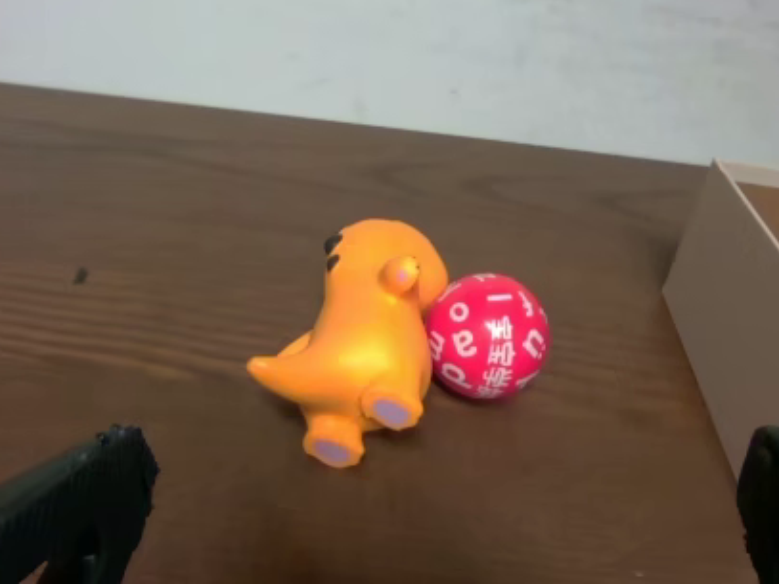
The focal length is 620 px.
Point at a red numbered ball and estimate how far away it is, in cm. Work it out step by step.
Pixel: (489, 324)
Endpoints: (478, 274), (499, 397)
Span in the image = sqrt((499 - 478)^2 + (397 - 274)^2) = 125 px
True span: about 6.0 cm
Depth = focal length * true span / span in the image = 620 * 6.0 / 125 = 29.8 cm
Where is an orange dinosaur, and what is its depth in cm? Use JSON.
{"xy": [351, 372], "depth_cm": 25.3}
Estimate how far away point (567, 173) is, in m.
0.573
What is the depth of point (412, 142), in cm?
59.1
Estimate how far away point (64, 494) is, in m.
0.077
